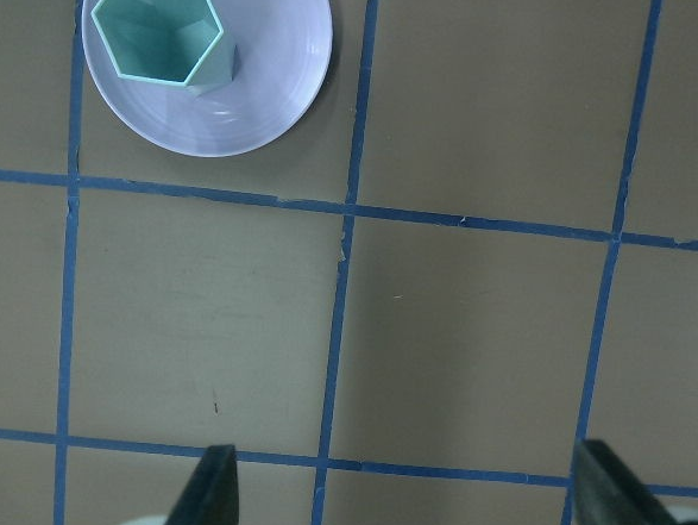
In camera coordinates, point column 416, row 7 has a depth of 0.464 m.
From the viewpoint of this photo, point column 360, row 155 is 0.482 m away.
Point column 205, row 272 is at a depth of 0.497 m.
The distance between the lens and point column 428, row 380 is 0.512 m.
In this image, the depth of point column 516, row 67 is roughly 0.471 m.
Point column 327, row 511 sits 0.530 m from the camera.
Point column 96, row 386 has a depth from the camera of 0.511 m.
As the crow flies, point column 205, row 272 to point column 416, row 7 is 0.293 m.
